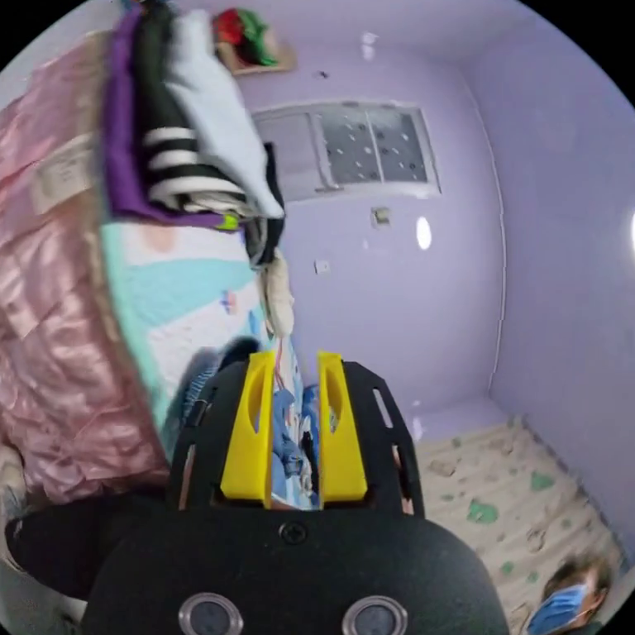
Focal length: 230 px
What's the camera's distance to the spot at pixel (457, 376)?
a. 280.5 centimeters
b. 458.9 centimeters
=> a
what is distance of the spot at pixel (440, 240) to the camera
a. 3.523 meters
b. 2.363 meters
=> b
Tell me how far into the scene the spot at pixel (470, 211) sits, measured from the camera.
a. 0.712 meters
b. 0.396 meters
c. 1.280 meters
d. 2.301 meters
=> d
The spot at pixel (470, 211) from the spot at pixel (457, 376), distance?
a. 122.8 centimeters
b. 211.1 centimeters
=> b
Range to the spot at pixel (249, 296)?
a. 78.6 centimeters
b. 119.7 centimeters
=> a
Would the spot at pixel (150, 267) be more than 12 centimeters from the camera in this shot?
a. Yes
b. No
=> a
